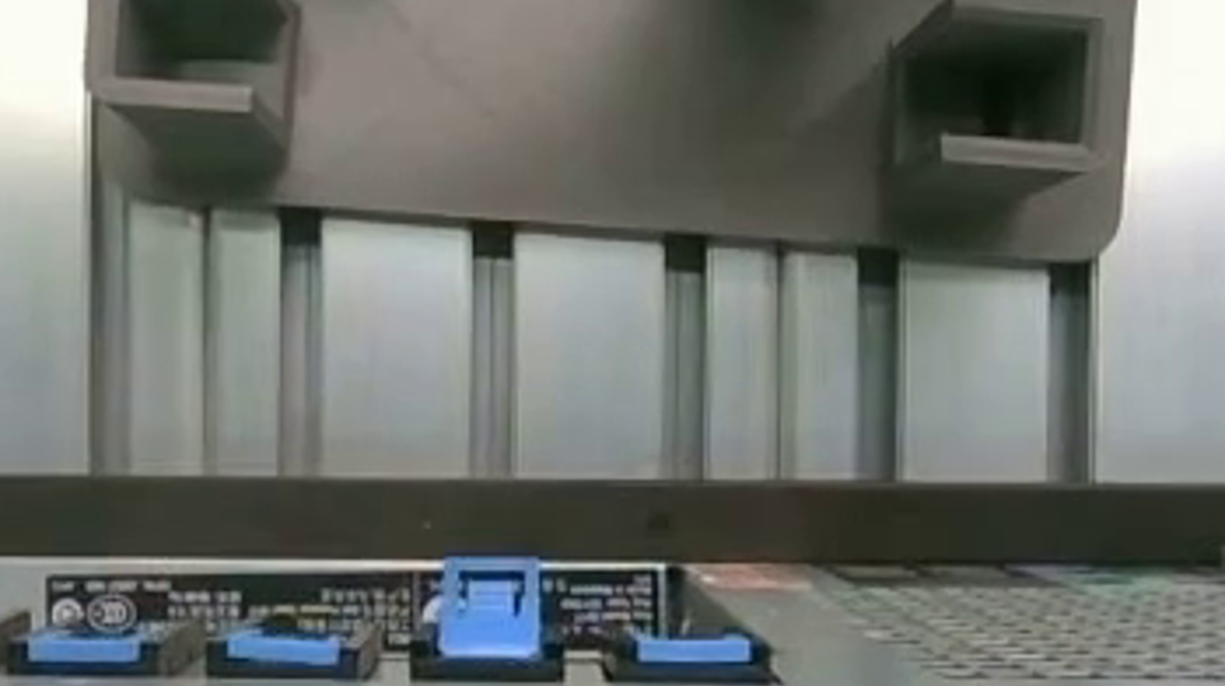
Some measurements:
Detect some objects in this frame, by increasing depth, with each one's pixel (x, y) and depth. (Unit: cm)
blue plastic clip: [99, 652]; 13.6 cm
blue plastic clip: [652, 649]; 13.7 cm
blue plastic clip: [246, 645]; 13.8 cm
blue plastic clip: [491, 610]; 14.9 cm

